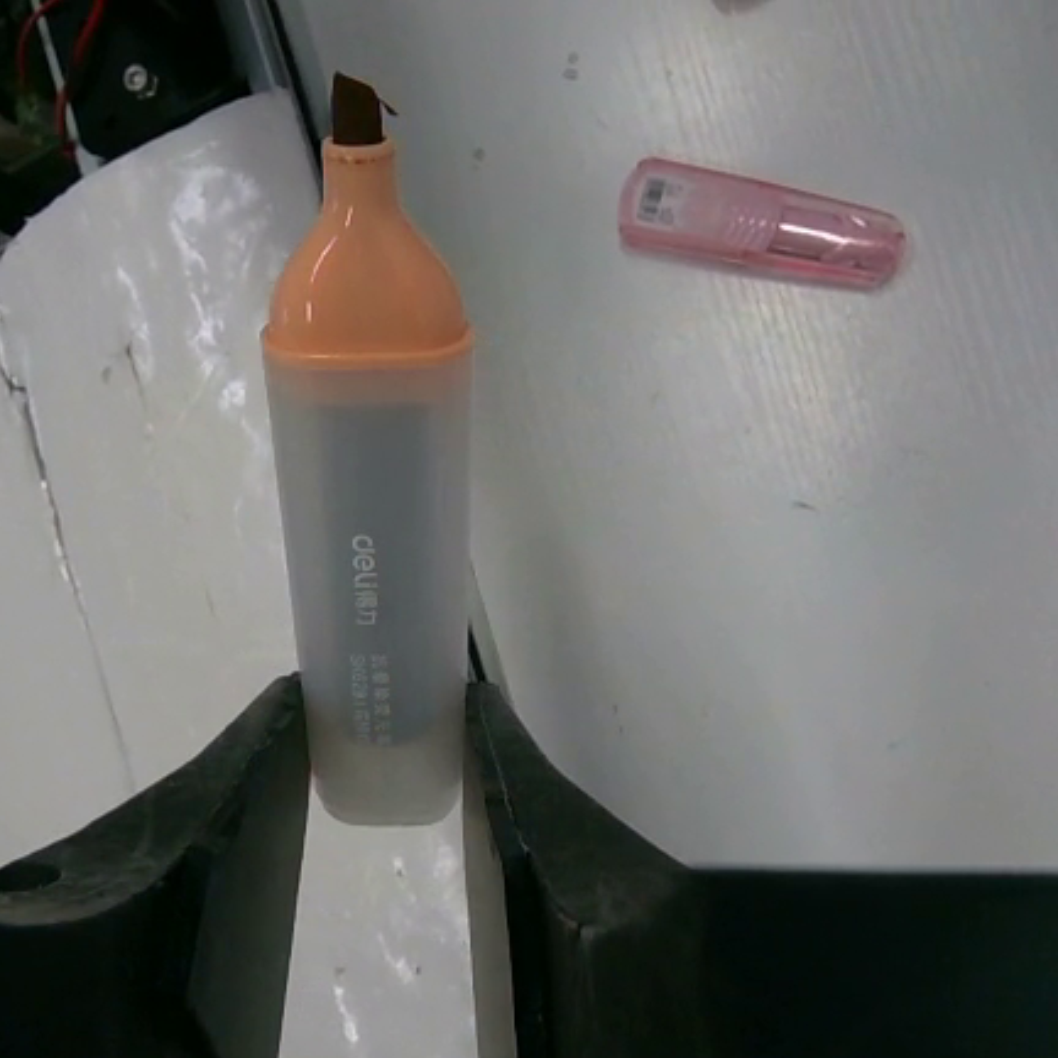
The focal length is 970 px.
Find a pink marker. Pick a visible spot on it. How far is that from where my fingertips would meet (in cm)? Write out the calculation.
Where the fingertips would meet: at (385, 702), depth ≈ 14.9 cm
Pink marker: at (686, 211), depth ≈ 29.5 cm
Forward = object depth - fingertip depth = 29.5 - 14.9 = 14.6 cm
Right of the fingertips ≈ 8.7 cm
Down from the fingertips ≈ -13.2 cm
Straight-line distance = √(forward² + right² + down²) = √(14.6² + 8.7² + (-13.2)²) = 21.5 cm
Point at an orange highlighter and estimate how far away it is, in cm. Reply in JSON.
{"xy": [366, 341], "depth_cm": 10.1}
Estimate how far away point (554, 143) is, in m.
0.320
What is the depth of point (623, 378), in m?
0.316
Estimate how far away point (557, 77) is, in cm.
31.8
